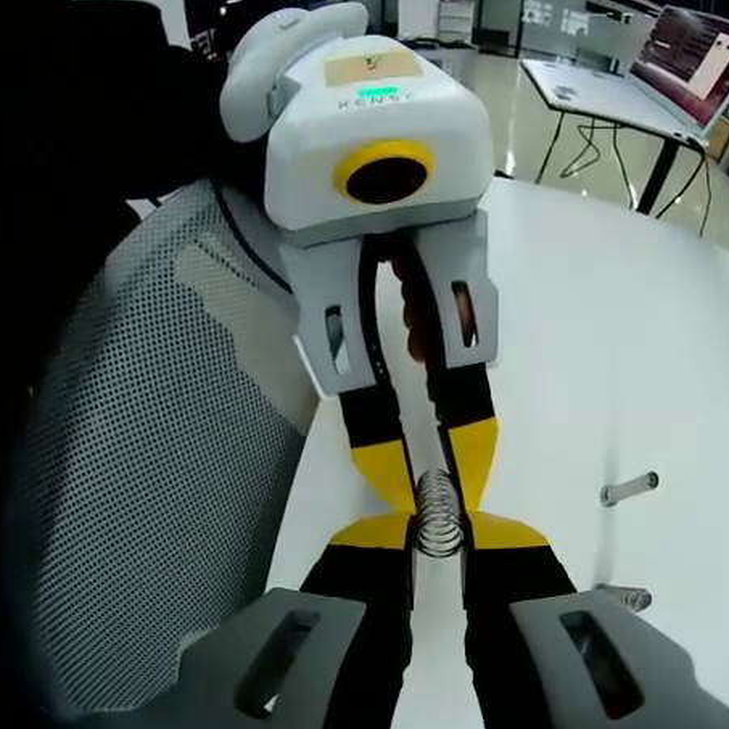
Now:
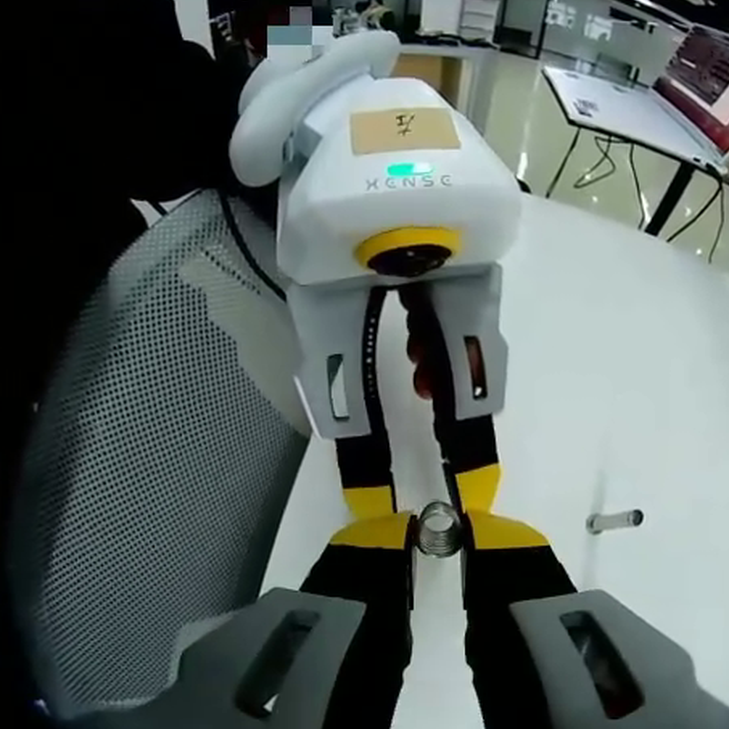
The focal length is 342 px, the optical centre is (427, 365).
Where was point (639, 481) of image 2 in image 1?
[649, 451]
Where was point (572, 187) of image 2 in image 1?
[558, 177]
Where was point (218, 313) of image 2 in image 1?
[213, 304]
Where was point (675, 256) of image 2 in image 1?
[665, 231]
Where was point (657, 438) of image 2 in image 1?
[663, 407]
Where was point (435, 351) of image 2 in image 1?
[425, 307]
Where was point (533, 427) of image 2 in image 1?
[537, 401]
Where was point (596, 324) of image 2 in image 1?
[591, 298]
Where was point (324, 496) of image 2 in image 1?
[329, 484]
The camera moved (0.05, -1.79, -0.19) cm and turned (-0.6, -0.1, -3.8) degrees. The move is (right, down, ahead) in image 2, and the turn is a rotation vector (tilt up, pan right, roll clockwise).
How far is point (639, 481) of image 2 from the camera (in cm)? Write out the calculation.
In image 1: (649, 451)
Lens distortion: too large to triangulate
Depth by eye ~ 23.8 cm
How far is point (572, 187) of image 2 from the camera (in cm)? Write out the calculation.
In image 1: (558, 177)
Lens distortion: too large to triangulate
Depth by eye ~ 173.7 cm
